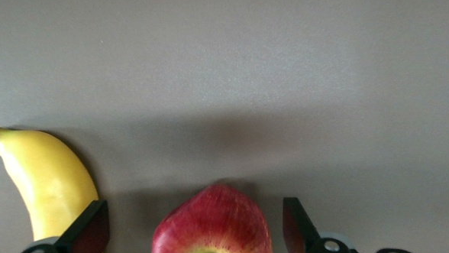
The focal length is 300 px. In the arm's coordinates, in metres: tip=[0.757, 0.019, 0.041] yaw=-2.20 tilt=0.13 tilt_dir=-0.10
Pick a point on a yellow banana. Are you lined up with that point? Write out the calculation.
Yellow banana: at (46, 182)
Spot straight below the gripper: (201, 193)
Offset right in the picture ≈ -0.101 m
Offset up in the picture ≈ 0.008 m
Picture right, in the arm's axes = (cos(yaw), sin(yaw)) = (cos(-2.20), sin(-2.20)) = (-0.589, -0.808)
Picture up, in the arm's axes = (-sin(yaw), cos(yaw)) = (0.808, -0.589)
Move = offset right * picture right + offset up * picture up = -0.101 * (-0.589, -0.808) + 0.008 * (0.808, -0.589) = (0.066, 0.077) m
Target = tip + move = (0.757, 0.019) + (0.066, 0.077) = (0.823, 0.096) m
Length of the move = sqrt(0.066^2 + 0.077^2) = 0.101 m
Lined up (within 0.02 m)? 0.101 >= 0.02, so no
